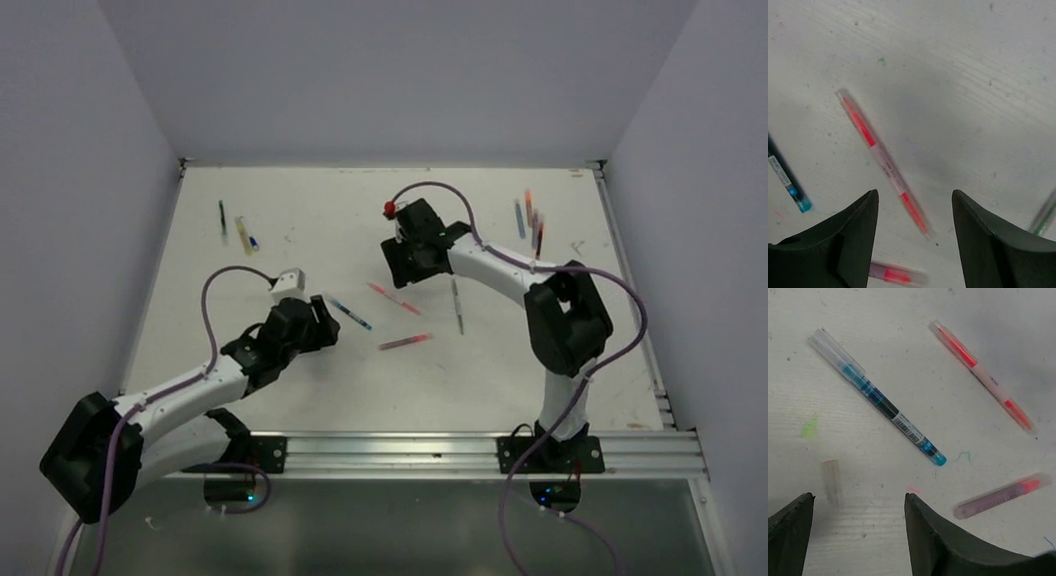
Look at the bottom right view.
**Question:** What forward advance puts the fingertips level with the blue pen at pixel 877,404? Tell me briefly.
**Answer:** Around 82 mm to go.

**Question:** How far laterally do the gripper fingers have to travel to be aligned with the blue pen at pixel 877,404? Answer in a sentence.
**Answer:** It's 11 mm right.

